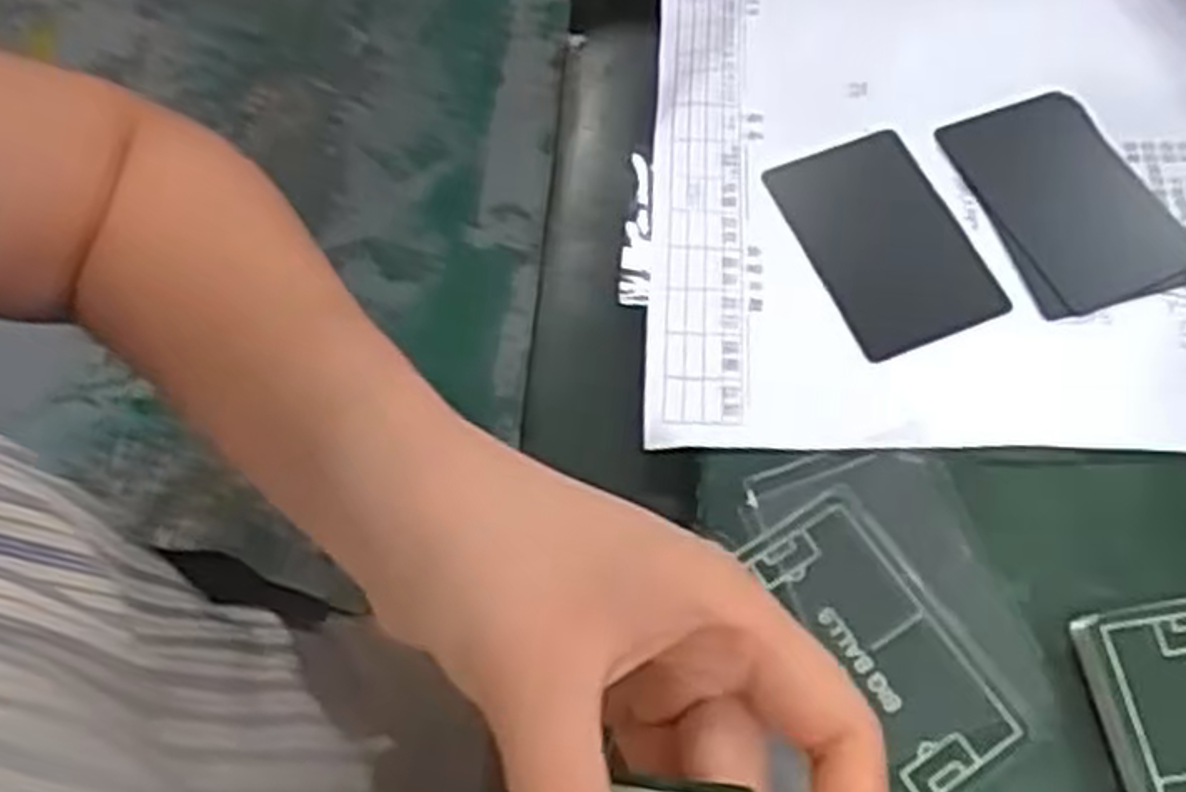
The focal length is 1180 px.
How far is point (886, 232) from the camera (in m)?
0.401
